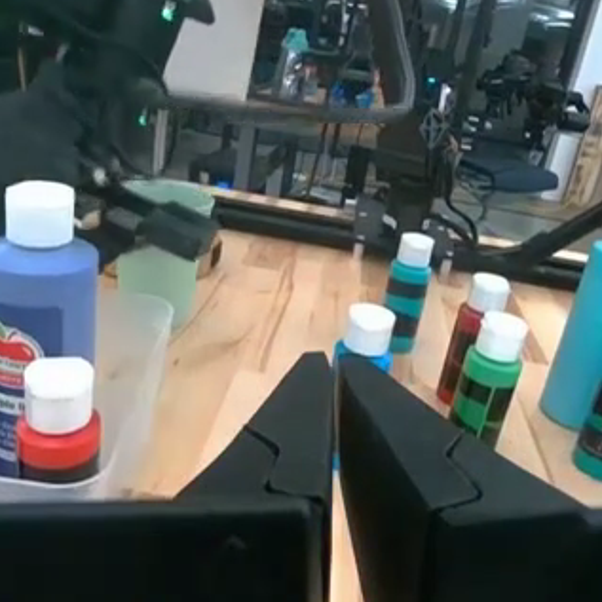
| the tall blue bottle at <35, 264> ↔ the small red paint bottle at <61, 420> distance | 6 cm |
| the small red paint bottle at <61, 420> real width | 3 cm |
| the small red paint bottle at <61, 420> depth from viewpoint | 24 cm |
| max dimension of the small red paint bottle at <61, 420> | 5 cm |
